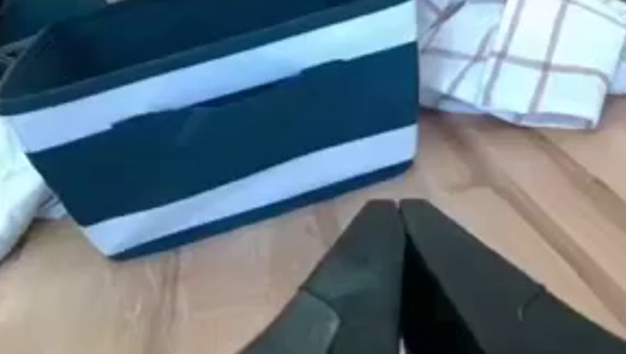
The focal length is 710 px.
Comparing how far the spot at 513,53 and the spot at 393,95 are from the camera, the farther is the spot at 513,53.
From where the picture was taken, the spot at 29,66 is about 50.8 centimetres away.
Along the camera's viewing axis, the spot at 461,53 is 56.2 centimetres out.
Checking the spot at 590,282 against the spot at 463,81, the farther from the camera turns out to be the spot at 463,81.
